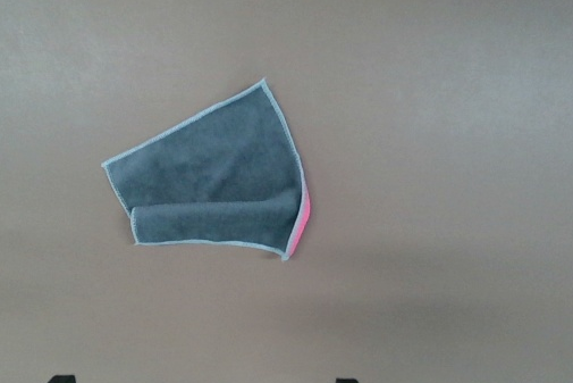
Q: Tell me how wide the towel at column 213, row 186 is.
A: 24.2 centimetres
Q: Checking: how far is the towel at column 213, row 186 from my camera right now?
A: 57.0 centimetres
